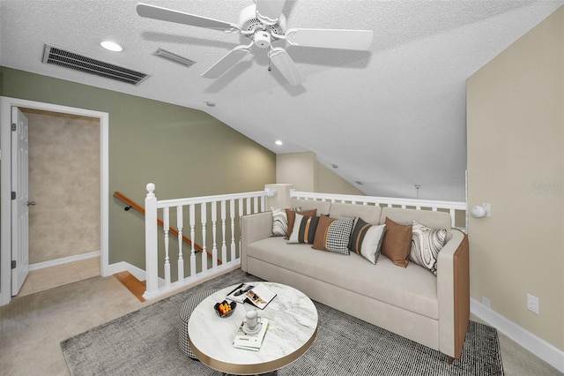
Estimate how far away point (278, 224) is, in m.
3.059
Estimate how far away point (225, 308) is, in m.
1.484
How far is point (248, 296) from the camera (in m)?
1.706
